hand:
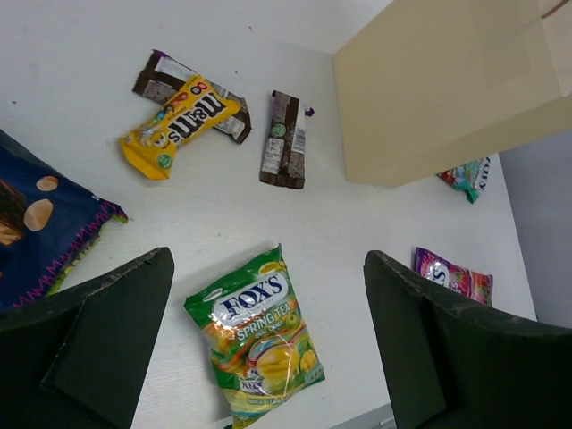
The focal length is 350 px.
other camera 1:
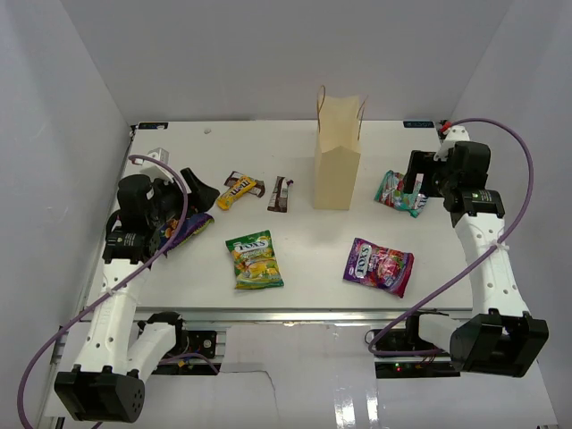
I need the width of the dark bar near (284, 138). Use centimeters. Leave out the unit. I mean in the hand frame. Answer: 4.9
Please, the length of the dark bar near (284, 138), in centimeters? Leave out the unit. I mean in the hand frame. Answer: 11.8
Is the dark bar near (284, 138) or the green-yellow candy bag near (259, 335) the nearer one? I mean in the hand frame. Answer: green-yellow candy bag
